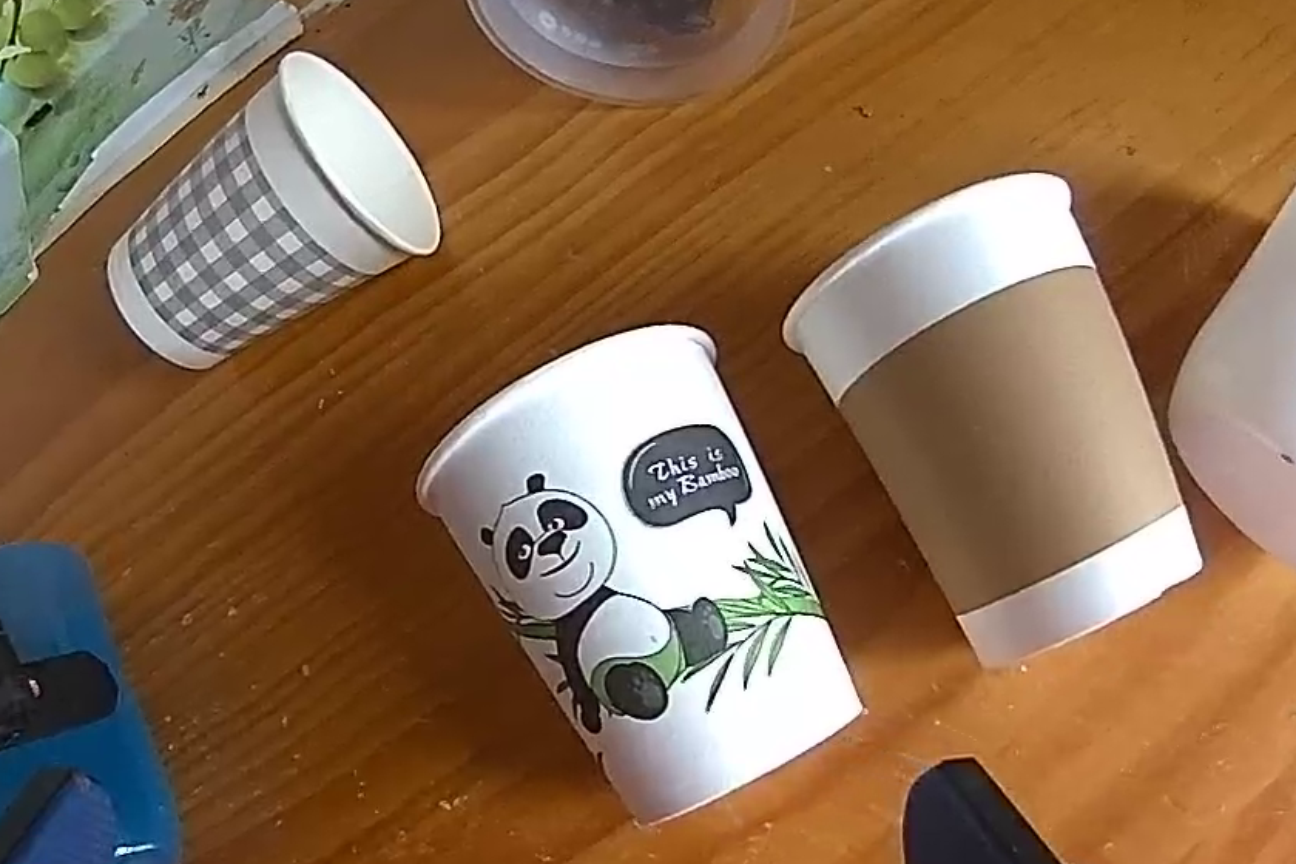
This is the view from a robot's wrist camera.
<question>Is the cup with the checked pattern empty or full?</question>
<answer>The cup with the checked pattern appears to be empty.</answer>
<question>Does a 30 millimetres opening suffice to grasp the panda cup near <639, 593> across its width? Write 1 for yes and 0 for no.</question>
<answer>0</answer>
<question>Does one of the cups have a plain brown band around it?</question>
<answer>Yes, one of the white cups has a plain brown band around its middle.</answer>
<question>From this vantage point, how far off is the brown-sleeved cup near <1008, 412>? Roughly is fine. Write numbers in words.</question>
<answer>one hundred fifty-four millimetres</answer>
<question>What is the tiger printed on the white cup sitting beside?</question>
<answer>It is a panda, not a tiger, and it is beside bamboo.</answer>
